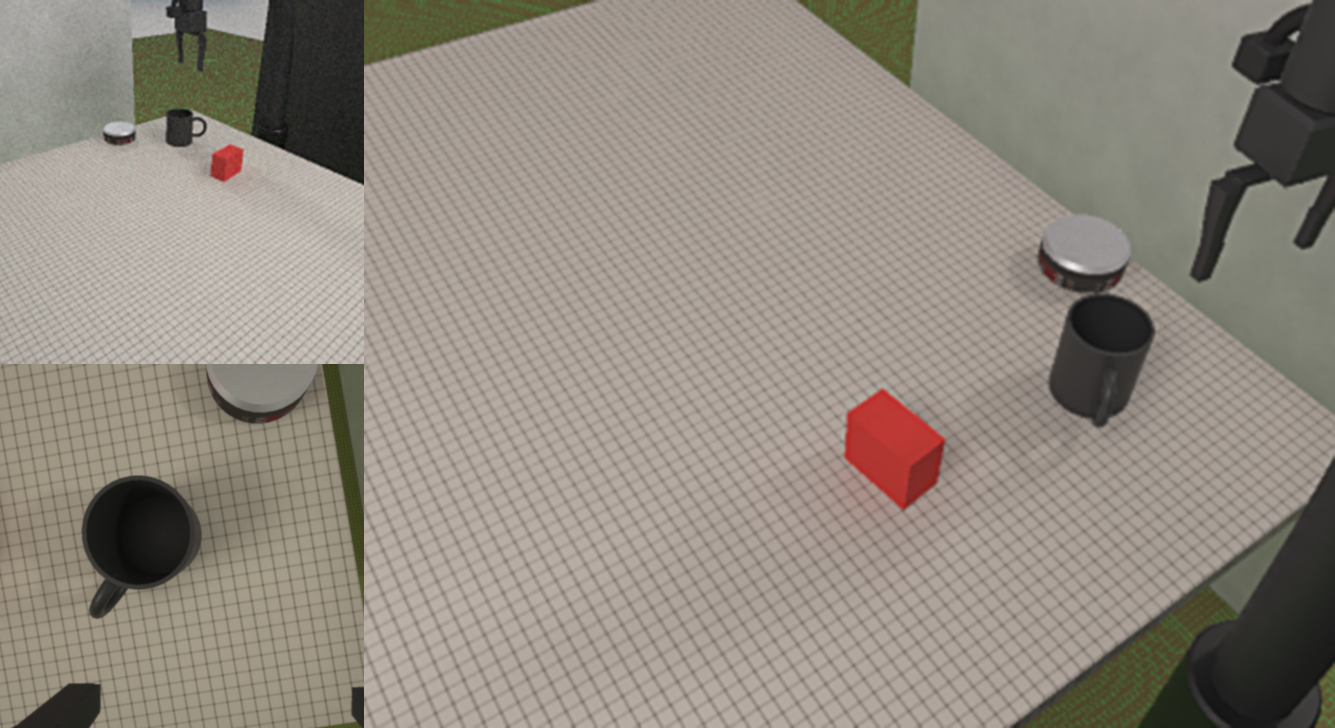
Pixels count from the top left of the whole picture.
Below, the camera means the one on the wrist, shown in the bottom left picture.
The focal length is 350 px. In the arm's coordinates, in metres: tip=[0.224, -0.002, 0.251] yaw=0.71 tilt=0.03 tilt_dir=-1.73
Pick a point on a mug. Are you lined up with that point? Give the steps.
Mug: pixel (137, 537)
Where the gripper would land: (222, 605)
Gap right in the image ~ -0.071 m
Gap up in the image ~ 0.057 m
Image right, in the arm's axes = (cos(yaw), sin(yaw)) = (cos(0.71), sin(0.71)) = (0.758, 0.652)
Image up, in the arm's axes = (-sin(yaw), cos(yaw)) = (-0.652, 0.758)
Move = gap right * image right + gap up * image up = -0.071 * (0.758, 0.652) + 0.057 * (-0.652, 0.758) = (-0.091, -0.003) m
Target = tip + move = (0.224, -0.002) + (-0.091, -0.003) = (0.133, -0.005) m
Length of the move = sqrt((-0.091)**2 + (-0.003)**2) = 0.091 m
Lined up (within 0.02 m)? 0.091 >= 0.02, so no
